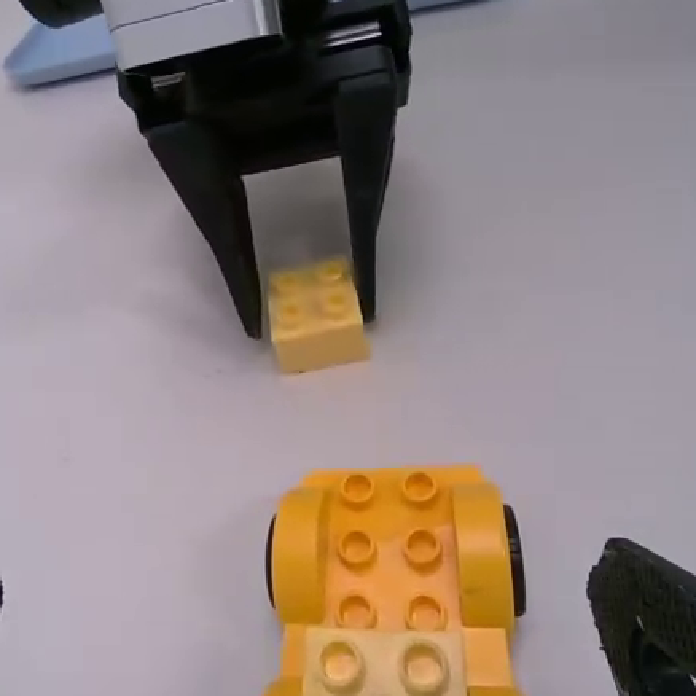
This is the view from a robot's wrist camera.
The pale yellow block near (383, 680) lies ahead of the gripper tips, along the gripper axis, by 0.01 meters.
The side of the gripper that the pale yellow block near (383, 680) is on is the right.
